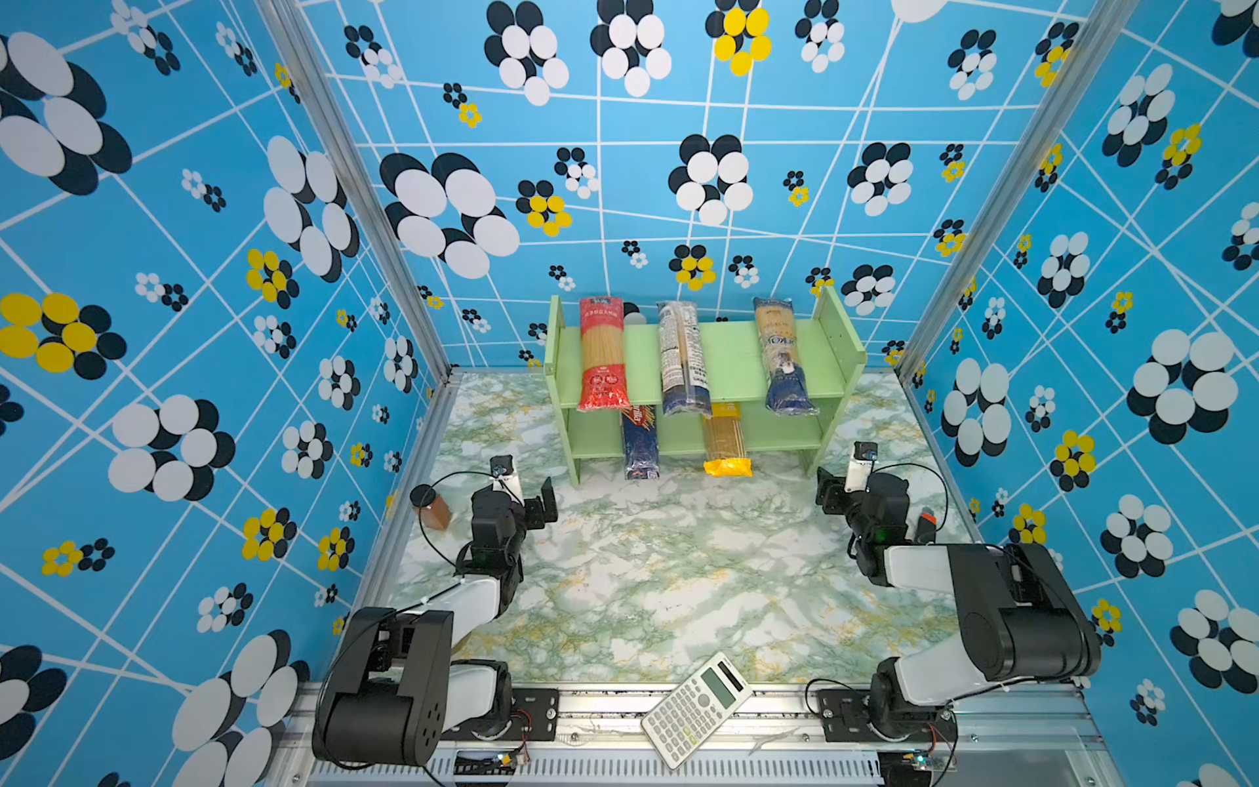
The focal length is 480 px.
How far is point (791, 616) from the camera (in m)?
0.847
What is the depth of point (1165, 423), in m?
0.641
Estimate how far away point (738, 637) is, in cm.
82.8
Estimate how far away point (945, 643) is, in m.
0.559
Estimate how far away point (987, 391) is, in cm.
97.6
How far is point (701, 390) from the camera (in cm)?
78.6
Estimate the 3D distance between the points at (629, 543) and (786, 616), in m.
0.309
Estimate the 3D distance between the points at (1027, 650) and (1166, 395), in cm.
46.7
